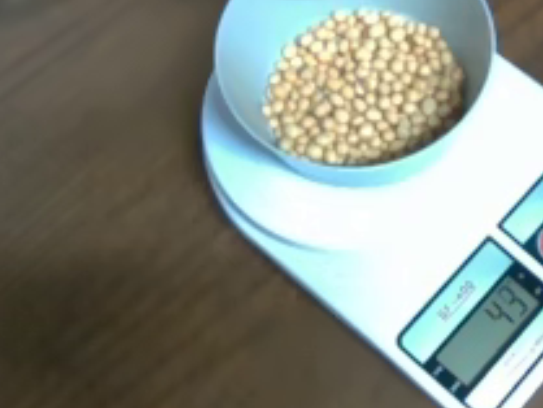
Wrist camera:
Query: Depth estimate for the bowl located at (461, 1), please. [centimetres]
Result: 38.1 cm
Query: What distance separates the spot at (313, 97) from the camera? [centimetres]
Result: 40.5 cm
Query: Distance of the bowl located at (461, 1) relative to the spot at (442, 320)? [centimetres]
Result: 14.5 cm
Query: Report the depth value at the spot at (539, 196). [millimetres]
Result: 392 mm
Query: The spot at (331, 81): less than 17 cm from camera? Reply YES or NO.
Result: NO
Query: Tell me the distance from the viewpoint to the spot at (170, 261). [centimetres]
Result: 43.7 cm
